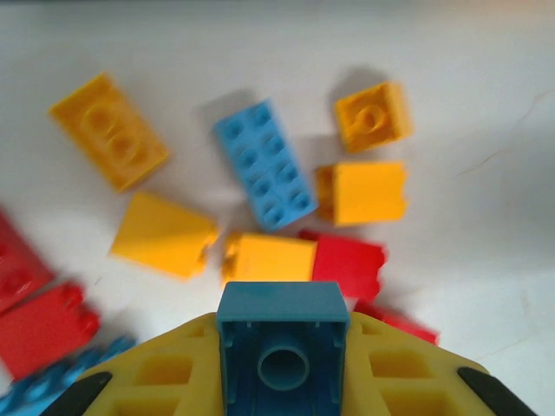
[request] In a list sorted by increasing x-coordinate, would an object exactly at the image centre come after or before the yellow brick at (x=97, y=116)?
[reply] After
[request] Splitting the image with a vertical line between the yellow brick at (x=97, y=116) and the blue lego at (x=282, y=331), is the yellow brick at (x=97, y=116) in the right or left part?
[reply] Left
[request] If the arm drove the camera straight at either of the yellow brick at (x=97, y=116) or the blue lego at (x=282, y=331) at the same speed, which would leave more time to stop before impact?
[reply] The yellow brick
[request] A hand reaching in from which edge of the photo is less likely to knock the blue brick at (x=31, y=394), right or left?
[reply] Right
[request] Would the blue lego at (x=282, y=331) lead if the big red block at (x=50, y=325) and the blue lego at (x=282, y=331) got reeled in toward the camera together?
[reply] Yes
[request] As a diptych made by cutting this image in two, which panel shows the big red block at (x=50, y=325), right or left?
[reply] Left
